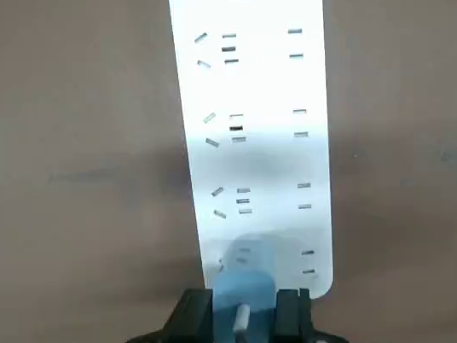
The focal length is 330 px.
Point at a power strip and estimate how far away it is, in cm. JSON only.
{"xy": [251, 62], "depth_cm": 17.7}
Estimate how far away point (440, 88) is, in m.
0.204
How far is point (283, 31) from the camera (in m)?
0.174
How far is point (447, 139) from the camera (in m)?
0.211
